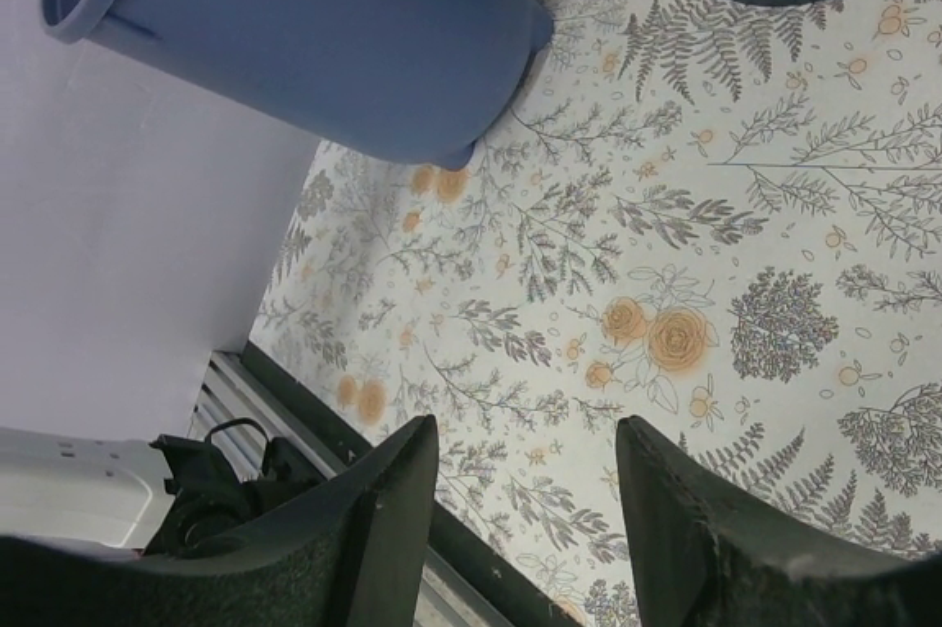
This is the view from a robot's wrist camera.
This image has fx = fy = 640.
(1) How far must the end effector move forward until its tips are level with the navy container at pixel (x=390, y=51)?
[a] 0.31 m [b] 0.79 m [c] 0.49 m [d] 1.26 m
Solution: a
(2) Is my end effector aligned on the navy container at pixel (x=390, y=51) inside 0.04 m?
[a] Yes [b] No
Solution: b
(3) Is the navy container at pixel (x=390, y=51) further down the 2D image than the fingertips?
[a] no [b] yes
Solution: a
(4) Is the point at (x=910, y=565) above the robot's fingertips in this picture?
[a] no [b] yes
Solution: a
